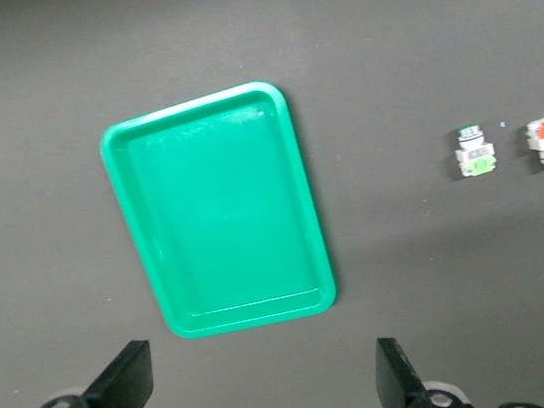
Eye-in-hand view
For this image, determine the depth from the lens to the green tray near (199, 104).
Depth: 51.4 centimeters.
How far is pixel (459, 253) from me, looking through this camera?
Its depth is about 53.2 centimeters.
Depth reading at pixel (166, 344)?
Around 63.1 centimeters.
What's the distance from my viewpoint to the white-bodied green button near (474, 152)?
Close to 47.3 centimeters.
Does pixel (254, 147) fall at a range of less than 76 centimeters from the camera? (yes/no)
Yes
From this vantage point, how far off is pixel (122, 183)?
Pixel (122, 183) sits about 54.9 centimeters away.
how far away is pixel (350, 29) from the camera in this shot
Its depth is about 48.9 centimeters.
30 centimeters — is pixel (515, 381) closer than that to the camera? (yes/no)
No
